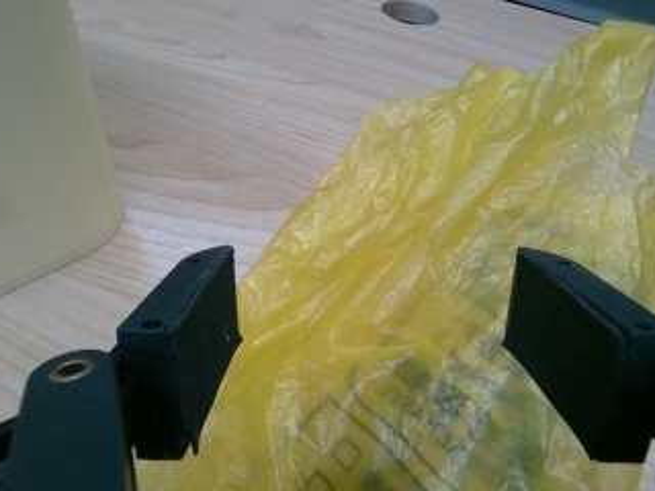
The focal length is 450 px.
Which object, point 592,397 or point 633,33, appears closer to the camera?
point 592,397

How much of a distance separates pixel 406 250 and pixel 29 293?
140mm

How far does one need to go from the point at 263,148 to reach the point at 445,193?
103 millimetres

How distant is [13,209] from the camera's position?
0.473ft

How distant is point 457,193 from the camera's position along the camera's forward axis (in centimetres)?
17.0

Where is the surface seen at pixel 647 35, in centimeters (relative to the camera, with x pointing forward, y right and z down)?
(21.2, 15.6, -10.2)

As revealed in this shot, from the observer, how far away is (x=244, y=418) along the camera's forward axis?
4.78 inches

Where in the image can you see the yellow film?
[473,205]

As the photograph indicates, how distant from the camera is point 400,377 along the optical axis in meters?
0.146

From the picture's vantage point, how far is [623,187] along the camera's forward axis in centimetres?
17.6

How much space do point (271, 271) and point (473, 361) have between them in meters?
0.077

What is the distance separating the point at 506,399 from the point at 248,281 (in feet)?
0.313

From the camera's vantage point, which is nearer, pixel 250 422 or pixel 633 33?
pixel 250 422

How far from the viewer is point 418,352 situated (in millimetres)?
152

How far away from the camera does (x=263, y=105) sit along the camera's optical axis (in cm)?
25.9

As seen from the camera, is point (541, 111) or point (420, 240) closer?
point (420, 240)

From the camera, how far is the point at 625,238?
166 millimetres

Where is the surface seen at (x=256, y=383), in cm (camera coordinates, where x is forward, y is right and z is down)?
(13.1, -2.1, 4.1)
